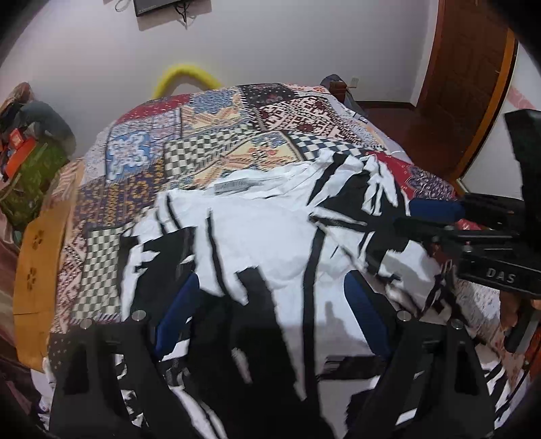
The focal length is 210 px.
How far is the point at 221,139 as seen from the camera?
407mm

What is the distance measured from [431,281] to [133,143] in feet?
2.003

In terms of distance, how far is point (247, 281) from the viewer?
7.37 inches

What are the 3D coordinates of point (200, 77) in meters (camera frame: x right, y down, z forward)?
(-0.433, -0.852, 0.999)

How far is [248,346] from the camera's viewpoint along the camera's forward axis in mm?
154

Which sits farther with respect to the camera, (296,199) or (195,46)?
(195,46)

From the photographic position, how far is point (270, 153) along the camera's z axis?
31.4cm

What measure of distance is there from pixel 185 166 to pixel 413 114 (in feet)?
7.494

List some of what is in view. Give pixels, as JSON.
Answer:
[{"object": "dark mounted screen", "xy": [156, 6]}]

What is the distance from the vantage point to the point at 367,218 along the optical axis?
0.696 feet

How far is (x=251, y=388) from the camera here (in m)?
0.128

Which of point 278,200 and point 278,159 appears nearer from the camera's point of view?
point 278,200

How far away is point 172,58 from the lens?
826mm

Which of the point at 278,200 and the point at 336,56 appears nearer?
the point at 278,200

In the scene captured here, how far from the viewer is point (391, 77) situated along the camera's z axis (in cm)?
133.6

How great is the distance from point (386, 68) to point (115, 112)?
2.128 meters

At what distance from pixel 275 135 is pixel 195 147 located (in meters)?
0.168

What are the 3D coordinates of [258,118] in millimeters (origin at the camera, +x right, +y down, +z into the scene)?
(-31, -236, 452)
